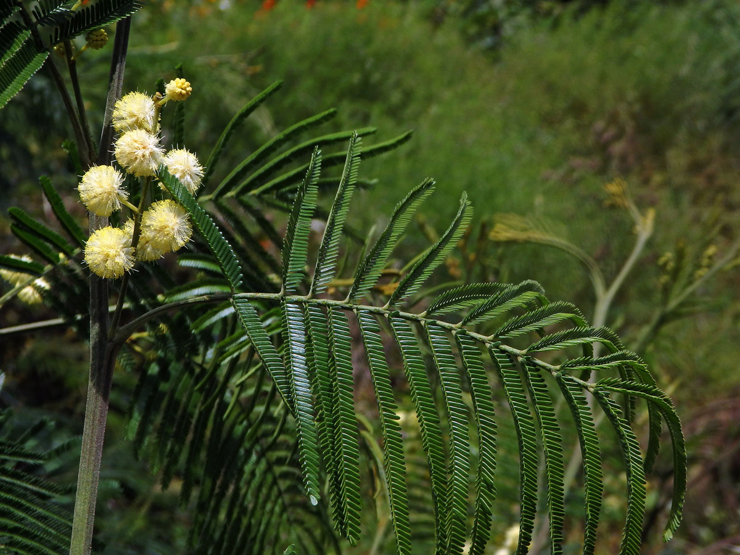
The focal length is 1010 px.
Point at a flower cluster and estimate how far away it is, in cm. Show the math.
Pixel: (143, 166)
Opposite edges: (122, 275), (168, 82)
Apparent span = √((168 - 122)² + (275 - 82)²) = 198 px
True span ≈ 3.3 cm
Depth = focal length × true span / apparent span = 1010 × 3.3 / 198 = 16.8 cm
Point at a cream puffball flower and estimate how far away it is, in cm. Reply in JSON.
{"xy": [166, 226], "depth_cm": 16.8}
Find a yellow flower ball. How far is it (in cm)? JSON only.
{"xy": [110, 252], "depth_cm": 16.6}
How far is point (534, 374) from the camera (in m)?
0.172
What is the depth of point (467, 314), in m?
0.176
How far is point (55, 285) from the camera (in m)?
0.221
